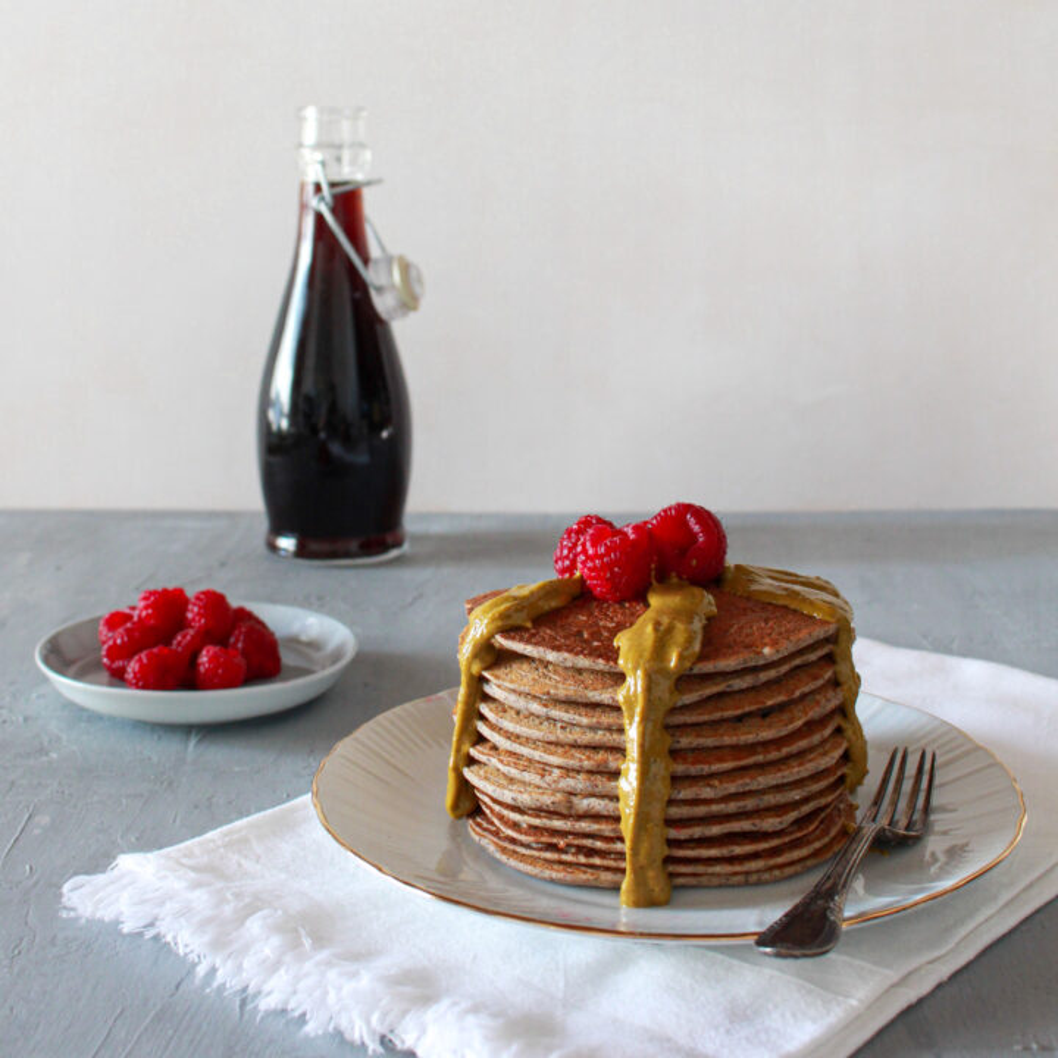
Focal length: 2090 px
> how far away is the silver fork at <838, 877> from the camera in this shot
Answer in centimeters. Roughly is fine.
approx. 55 cm
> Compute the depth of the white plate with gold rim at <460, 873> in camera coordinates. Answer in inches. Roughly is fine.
approx. 23 in
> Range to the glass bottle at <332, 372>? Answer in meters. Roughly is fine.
approx. 0.93 m
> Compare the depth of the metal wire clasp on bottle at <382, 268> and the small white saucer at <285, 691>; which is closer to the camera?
the small white saucer
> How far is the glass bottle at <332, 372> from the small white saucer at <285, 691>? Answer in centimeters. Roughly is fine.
approx. 26 cm
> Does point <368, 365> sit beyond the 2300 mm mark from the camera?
no
